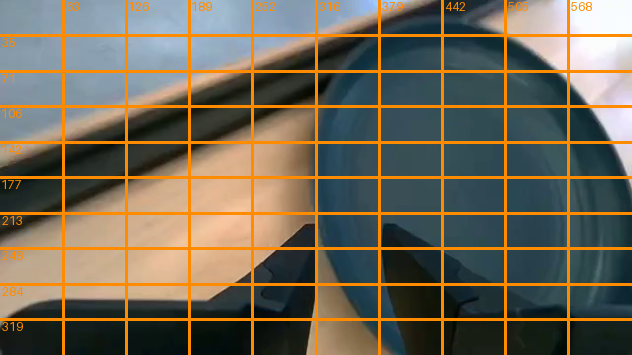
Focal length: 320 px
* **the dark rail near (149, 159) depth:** 0.131 m
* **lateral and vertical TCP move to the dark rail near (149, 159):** Left: 0.080 m, then up: 0.019 m
